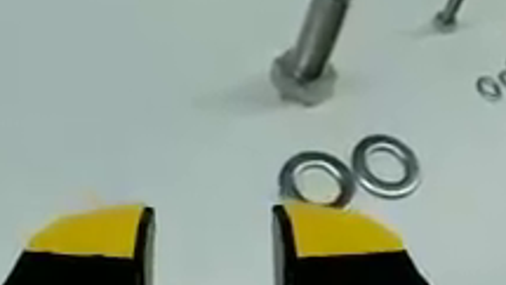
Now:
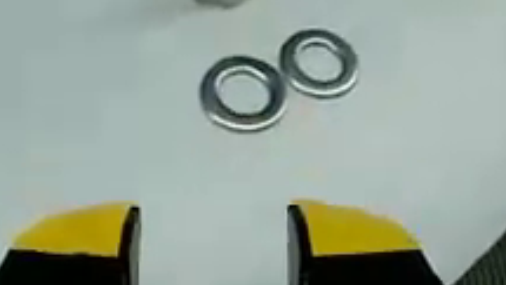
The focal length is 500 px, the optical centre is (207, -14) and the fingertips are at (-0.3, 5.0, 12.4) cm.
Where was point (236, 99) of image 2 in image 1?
[310, 190]
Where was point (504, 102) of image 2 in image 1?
out of view
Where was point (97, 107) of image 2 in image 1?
[181, 179]
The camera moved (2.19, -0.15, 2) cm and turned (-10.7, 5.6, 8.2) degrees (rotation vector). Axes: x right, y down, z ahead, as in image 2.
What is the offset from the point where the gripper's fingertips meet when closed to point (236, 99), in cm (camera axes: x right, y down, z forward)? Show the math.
In image 1: (310, 190)
Lens distortion: too large to triangulate
Depth by eye ≈ 20.0 cm
Right of the camera = (x − centre x) × depth ÷ focal length = (236 − 207) × 20.0 ÷ 500 = 1.2 cm
Down from the camera = (y − centre y) × depth ÷ focal length = (99 − (-14)) × 20.0 ÷ 500 = 4.5 cm
From the fingertips = (right, down, depth) − fingertips = (1.2, 4.5, 20.0) − (-0.3, 5.0, 12.4) = (1.5, -0.5, 7.6) cm
Between the fingers? no
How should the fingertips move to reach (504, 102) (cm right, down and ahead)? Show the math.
In image 1: out of view, so can't triangulate
Depth by eye ≈ 20.9 cm
Right of the camera ≈ 14.6 cm
Down from the camera ≈ 5.7 cm
From the fingertips = (right, down, depth) − fingertips = (14.6, 5.7, 20.9) − (-0.3, 5.0, 12.4) = (14.9, 0.7, 8.5) cm
Between the fingers? no
